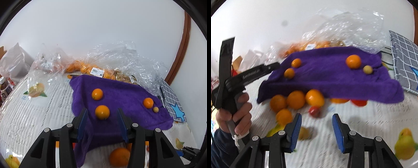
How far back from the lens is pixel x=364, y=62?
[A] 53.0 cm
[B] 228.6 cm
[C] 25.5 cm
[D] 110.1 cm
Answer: [C] 25.5 cm
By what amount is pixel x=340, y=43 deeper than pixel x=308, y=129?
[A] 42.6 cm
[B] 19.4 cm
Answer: [B] 19.4 cm
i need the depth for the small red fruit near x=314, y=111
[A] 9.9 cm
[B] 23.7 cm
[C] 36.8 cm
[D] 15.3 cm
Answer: [D] 15.3 cm
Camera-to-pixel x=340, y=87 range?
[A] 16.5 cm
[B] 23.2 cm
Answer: [A] 16.5 cm
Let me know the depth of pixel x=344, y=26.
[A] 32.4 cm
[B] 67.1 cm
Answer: [A] 32.4 cm
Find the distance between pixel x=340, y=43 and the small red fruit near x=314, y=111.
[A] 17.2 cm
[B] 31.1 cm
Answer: [B] 31.1 cm
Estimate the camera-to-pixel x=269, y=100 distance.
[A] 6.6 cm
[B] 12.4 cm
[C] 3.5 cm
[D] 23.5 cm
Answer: [D] 23.5 cm
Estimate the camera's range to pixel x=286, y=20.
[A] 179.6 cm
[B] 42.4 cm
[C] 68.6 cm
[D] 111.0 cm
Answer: [B] 42.4 cm
